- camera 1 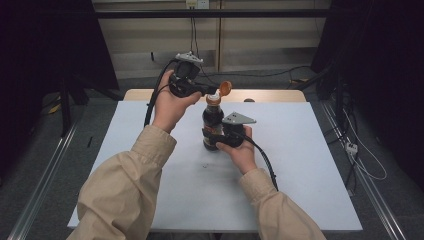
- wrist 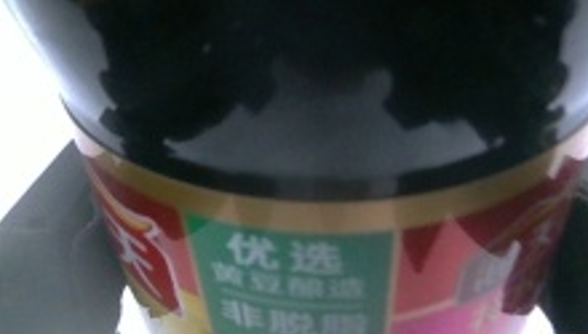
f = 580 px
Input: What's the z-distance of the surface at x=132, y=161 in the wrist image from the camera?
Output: I'd say 4.3 cm.
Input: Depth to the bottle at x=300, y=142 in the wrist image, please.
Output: Approximately 3.7 cm.
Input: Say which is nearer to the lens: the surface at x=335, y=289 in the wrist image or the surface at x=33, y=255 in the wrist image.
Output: Pretty sure it's the surface at x=335, y=289 in the wrist image.
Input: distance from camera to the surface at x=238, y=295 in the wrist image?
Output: I'd say 4.7 cm.
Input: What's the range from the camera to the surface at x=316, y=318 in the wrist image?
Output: Roughly 4.7 cm from the viewpoint.
